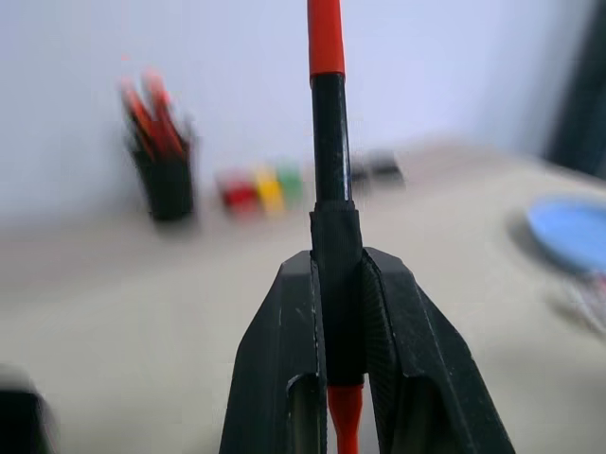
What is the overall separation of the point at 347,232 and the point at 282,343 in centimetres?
3.8

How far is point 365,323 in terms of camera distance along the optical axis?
0.277 ft

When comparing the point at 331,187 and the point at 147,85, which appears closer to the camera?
the point at 331,187

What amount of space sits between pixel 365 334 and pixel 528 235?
1.677 ft

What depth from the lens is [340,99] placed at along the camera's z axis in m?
0.102

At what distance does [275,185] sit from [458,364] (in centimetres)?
52.0

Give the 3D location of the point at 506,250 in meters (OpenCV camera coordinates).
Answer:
(0.257, 0.026, 0.471)

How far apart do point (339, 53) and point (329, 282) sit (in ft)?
0.210

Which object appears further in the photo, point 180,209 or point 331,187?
point 180,209

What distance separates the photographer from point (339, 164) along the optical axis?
0.099m

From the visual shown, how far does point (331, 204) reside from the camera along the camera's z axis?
0.096 metres

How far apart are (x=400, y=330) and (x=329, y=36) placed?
82mm

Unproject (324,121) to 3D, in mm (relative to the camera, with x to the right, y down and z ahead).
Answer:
(5, -29, 101)

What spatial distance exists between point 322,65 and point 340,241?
1.96 inches

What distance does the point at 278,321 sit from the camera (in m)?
0.069

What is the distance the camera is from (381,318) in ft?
0.228

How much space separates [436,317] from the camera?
0.229 feet

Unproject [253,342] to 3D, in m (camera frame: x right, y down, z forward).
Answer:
(-0.009, 0.020, 0.066)

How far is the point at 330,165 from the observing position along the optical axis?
0.325 ft

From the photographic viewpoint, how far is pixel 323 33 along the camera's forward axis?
0.104 m
